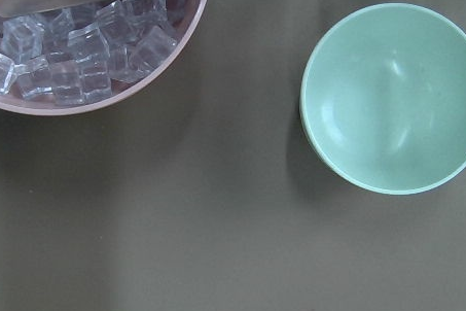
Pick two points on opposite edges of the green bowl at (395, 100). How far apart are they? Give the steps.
Actual size ≈ 13.4 cm
Opposite edges: (395, 3), (395, 194)
Size in pixels = 194 − 3 = 191 px
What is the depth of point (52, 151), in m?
0.38
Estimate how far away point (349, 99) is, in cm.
38.1
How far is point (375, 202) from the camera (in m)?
0.39
